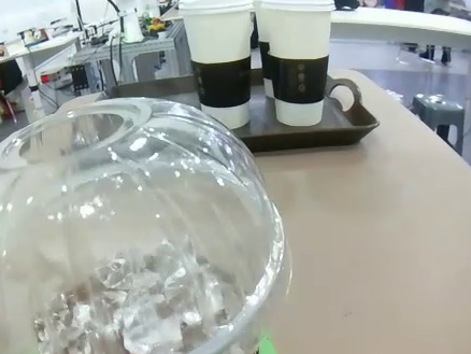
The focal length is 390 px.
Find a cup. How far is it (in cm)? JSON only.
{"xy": [218, 24], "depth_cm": 40.2}
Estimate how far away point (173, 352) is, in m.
0.081
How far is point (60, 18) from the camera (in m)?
2.036
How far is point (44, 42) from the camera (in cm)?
196.8
